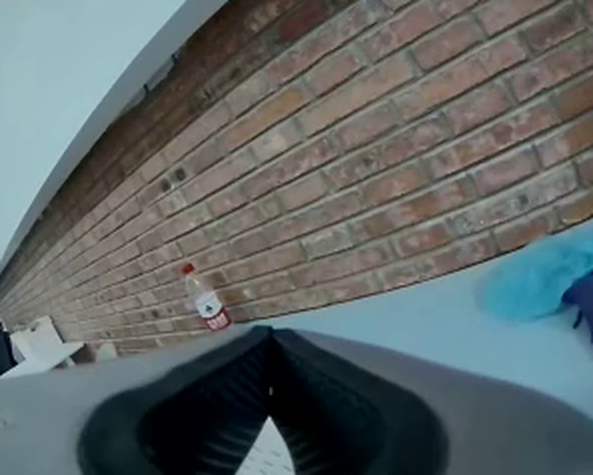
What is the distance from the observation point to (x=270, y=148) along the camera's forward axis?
0.598m

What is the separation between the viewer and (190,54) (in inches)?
22.19

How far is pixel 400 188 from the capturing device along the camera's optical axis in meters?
0.539

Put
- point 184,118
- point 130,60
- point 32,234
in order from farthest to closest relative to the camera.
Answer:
1. point 32,234
2. point 184,118
3. point 130,60

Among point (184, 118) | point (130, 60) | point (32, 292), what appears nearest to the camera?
point (130, 60)

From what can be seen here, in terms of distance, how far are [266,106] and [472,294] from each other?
0.512 meters

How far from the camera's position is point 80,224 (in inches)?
40.07

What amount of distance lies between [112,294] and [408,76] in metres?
1.255

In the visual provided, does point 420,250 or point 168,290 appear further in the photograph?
point 168,290

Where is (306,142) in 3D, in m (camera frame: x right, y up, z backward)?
(0.021, 0.183, -0.565)

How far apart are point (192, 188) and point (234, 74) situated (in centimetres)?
30.4

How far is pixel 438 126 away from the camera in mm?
468

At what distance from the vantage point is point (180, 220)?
2.563 ft

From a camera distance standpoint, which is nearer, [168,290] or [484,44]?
[484,44]

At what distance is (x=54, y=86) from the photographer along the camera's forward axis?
59.2 centimetres

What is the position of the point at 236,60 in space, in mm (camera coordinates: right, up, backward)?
(-119, 358, -537)

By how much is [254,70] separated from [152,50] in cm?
21.0

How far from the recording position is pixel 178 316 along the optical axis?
38.13 inches

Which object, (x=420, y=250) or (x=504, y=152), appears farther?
(x=420, y=250)

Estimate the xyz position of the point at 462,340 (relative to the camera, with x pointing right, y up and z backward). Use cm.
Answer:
(24.0, -15.5, -42.0)

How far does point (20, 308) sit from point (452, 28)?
10.789ft

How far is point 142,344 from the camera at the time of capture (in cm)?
117.1

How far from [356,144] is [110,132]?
27.99 inches
